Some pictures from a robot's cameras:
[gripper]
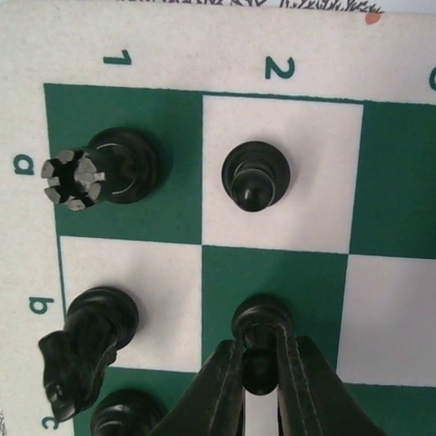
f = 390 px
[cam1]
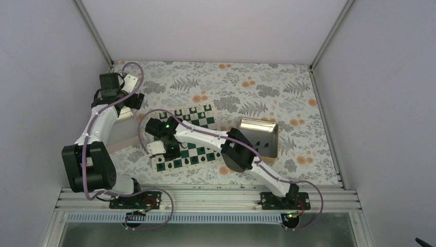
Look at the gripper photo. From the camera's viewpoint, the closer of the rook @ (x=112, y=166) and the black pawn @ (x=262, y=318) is the rook.
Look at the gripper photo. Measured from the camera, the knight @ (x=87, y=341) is 0.09 m away.
